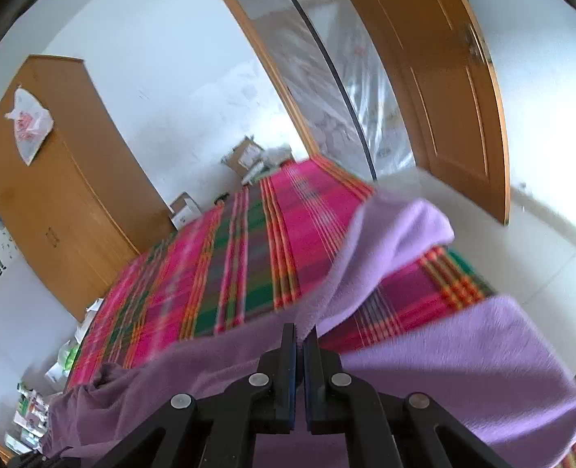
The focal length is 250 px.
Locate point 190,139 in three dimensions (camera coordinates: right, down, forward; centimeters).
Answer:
(-59.3, -58.8, 136.9)

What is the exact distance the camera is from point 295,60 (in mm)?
1451

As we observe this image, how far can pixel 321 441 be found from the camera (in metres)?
0.11

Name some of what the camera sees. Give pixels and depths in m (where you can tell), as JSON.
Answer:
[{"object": "wooden wardrobe", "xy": [58, 181]}, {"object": "plaid cover", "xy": [220, 271], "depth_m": 0.363}, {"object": "garment", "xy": [485, 365], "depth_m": 0.097}]

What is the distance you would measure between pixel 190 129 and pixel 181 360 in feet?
4.80

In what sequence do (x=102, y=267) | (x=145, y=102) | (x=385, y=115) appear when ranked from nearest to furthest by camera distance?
(x=102, y=267), (x=145, y=102), (x=385, y=115)

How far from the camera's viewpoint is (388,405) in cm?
6.2

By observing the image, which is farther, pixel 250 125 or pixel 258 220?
pixel 250 125

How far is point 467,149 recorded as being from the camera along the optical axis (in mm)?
1052

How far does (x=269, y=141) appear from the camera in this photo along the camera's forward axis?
4.720 feet

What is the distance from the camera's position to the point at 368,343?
6.46 inches

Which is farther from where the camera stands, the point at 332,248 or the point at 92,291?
the point at 92,291

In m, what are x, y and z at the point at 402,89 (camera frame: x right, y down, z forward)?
(0.780, -1.050, 1.422)

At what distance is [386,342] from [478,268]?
105.1 centimetres

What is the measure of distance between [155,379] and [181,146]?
4.845 feet

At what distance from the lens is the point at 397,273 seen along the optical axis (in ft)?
0.67

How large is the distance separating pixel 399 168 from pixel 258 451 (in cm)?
215.8

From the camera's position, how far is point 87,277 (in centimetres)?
102.1
